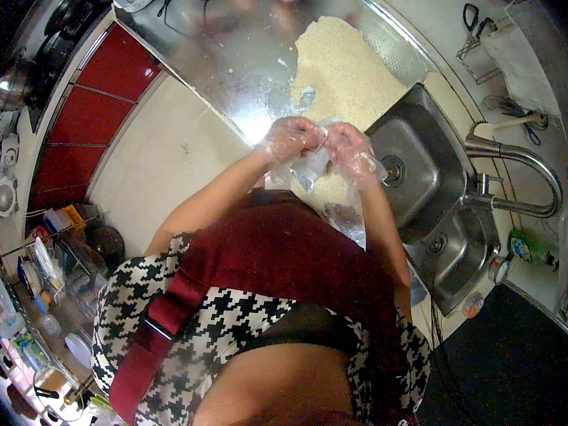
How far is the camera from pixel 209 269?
192 mm

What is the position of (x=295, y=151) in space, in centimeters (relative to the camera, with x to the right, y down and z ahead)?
(1.8, -9.4, 32.7)

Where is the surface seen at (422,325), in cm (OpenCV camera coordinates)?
(49.2, 39.8, 58.6)

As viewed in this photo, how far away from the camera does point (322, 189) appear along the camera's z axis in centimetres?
51.1

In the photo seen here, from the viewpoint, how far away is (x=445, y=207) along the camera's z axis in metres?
0.688

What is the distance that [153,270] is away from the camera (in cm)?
19.3

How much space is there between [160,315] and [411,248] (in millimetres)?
650

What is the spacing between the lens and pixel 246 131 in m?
0.494

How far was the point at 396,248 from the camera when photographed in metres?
0.333

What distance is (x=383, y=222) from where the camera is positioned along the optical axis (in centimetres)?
32.9

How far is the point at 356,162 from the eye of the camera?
0.313 meters

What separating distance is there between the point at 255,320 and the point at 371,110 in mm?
513

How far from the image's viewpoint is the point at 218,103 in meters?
0.480

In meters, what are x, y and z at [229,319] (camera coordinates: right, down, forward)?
(-0.046, 0.091, 0.169)
